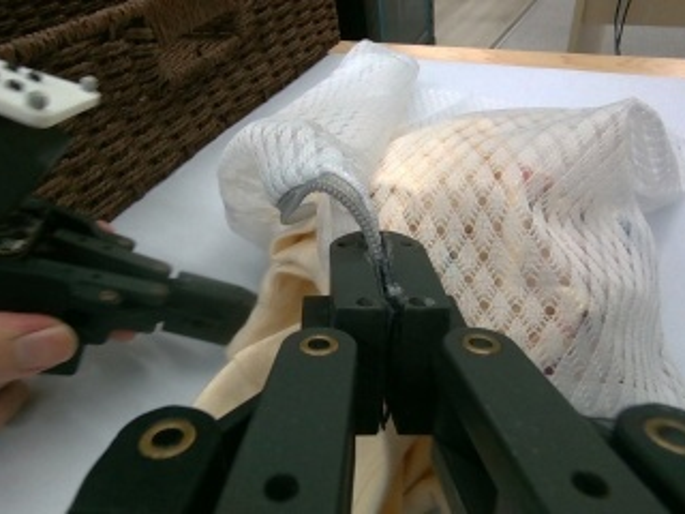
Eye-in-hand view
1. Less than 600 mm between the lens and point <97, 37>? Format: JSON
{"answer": true}
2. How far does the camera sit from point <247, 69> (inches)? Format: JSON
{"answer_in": 15.4}
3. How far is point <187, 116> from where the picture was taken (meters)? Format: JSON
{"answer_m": 0.350}
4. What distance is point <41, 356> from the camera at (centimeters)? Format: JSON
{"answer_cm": 15.8}
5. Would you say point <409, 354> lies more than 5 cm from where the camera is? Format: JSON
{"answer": true}
